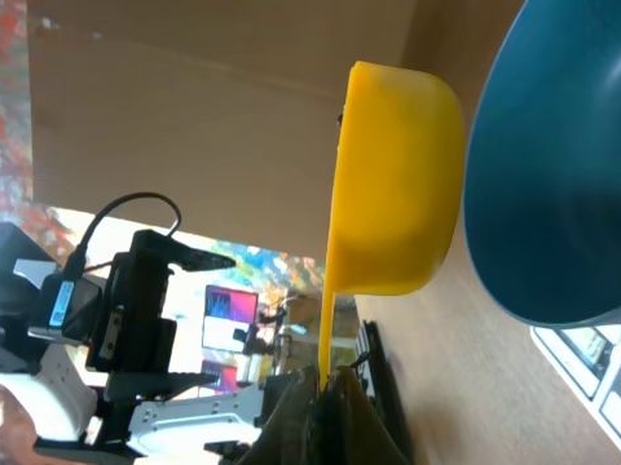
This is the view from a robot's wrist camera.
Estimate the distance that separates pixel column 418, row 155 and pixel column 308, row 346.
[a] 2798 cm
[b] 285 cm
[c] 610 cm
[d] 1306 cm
[b]
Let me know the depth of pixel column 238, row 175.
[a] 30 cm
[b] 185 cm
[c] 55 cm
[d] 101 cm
[d]
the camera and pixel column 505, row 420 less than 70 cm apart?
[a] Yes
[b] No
[a]
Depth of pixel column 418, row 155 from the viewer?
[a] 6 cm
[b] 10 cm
[b]
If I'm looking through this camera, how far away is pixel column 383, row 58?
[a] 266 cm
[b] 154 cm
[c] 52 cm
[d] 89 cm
[d]
